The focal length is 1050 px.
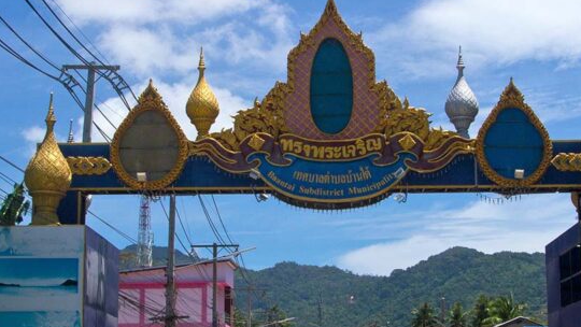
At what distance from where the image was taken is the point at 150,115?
22.3 m

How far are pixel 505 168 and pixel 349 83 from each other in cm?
370

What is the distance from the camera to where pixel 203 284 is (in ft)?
230

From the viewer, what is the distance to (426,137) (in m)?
21.8

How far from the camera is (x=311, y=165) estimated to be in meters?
21.7

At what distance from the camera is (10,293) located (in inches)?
831

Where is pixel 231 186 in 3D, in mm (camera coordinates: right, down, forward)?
(-1213, 484, 22050)

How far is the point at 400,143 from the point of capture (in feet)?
71.0

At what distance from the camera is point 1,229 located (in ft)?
69.8

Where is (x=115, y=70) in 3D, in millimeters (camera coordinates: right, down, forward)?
(-5074, -2706, 31048)

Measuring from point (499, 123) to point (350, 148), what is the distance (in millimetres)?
3221

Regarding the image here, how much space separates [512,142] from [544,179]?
104 cm

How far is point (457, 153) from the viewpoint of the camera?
2180 centimetres

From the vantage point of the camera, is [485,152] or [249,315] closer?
[485,152]

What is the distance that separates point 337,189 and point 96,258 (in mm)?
5287

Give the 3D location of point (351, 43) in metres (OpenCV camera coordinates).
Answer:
(1.28, -2.50, 22.03)

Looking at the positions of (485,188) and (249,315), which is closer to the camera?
(485,188)

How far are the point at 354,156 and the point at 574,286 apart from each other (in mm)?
5566

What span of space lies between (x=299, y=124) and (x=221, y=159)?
1.79 m

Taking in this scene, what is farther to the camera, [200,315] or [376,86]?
[200,315]

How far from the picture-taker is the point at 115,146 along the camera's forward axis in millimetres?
22173
